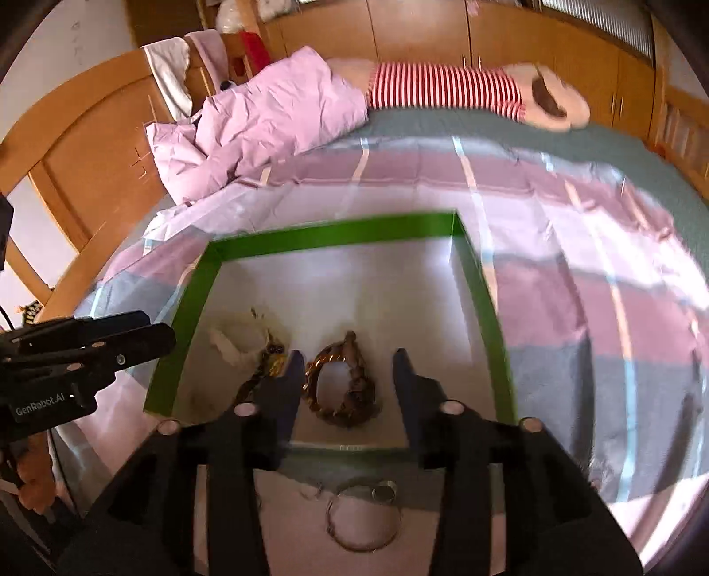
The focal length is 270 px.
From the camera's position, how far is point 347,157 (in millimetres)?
521

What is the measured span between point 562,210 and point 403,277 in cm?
29.7

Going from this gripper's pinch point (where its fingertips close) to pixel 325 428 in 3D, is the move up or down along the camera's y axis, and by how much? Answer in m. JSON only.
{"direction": "down", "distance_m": 0.079}

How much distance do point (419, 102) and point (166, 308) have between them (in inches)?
35.26

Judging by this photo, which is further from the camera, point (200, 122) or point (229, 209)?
point (200, 122)

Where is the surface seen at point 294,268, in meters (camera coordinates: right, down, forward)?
(-0.066, -0.024, 0.311)

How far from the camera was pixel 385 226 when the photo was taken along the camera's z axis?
26.3 centimetres

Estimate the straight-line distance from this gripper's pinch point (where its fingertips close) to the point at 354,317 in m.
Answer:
0.142

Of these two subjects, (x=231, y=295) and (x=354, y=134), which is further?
(x=354, y=134)

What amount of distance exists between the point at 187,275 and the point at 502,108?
951 mm

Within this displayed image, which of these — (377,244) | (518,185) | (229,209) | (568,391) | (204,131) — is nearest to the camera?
(568,391)

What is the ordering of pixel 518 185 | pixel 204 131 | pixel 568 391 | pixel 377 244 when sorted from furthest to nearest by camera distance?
pixel 204 131 → pixel 518 185 → pixel 377 244 → pixel 568 391

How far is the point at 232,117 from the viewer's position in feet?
1.685

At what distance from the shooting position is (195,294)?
0.253 metres

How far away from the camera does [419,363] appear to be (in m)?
0.229

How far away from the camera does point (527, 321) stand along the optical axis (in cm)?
22.9

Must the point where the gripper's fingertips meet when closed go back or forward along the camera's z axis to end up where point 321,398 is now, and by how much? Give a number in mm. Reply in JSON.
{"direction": "forward", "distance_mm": 94}

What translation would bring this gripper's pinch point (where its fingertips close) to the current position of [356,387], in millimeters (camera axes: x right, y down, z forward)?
(3, 40, 74)

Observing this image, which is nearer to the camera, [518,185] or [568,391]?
[568,391]

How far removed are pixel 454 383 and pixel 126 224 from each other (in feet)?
2.320

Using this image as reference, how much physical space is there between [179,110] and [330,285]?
2.263 ft

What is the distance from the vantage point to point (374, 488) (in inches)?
6.58

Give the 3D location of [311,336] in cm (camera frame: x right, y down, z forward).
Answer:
(-3.9, 4.7, 26.6)

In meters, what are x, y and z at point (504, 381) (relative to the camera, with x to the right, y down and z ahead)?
(0.096, 0.058, 0.144)

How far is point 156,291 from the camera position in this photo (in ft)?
1.173

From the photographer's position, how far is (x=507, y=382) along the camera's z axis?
139 mm

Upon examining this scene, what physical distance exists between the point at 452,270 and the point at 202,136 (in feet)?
2.032
